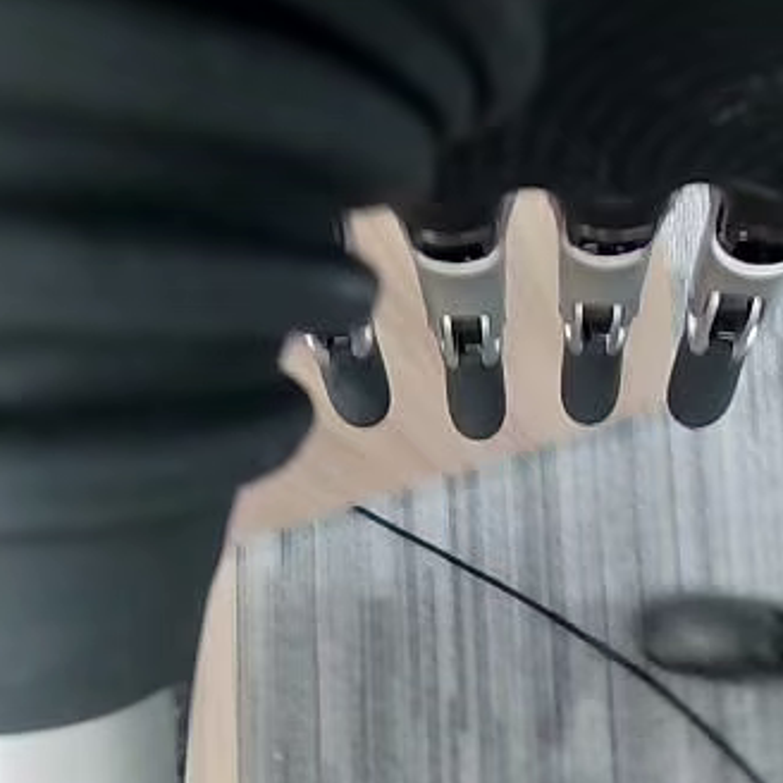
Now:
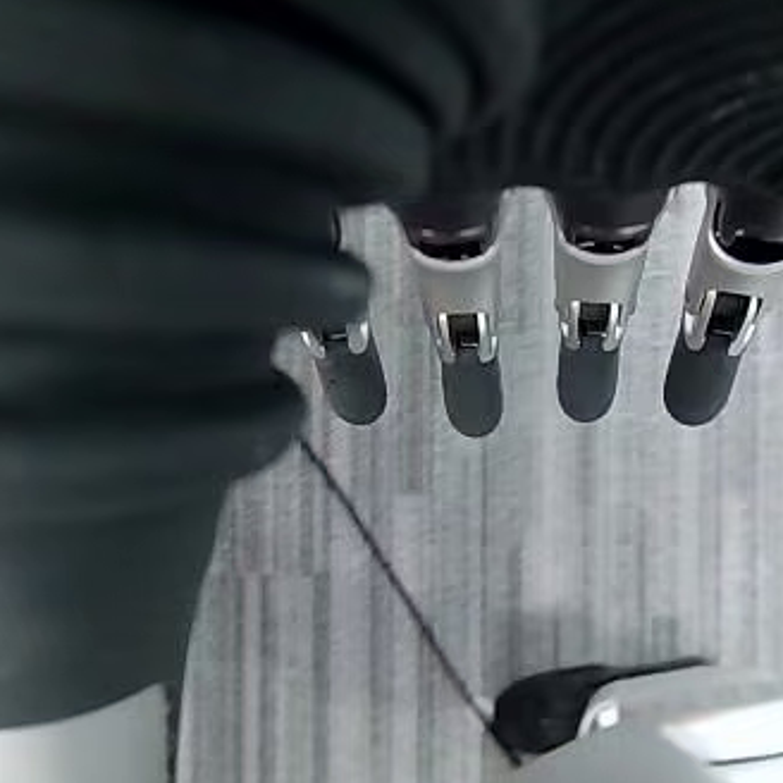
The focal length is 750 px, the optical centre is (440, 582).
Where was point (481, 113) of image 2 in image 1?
on the gripper
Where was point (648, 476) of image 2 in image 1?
out of view
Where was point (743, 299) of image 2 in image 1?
on the gripper
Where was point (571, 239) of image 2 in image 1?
on the gripper
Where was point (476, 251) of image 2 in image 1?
on the gripper
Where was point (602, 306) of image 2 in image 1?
on the gripper
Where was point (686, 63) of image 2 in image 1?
on the gripper
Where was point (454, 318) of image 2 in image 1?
on the gripper
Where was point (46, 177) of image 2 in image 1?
on the gripper
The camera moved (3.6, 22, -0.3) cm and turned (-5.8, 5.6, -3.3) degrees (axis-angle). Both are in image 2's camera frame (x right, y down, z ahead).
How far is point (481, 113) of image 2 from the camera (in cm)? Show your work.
Match in image 1: it moves with the camera, so can't triangulate
Estimated depth ≈ 6.9 cm
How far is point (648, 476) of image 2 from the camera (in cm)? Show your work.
Match in image 1: out of view, so can't triangulate
Estimated depth ≈ 60.1 cm
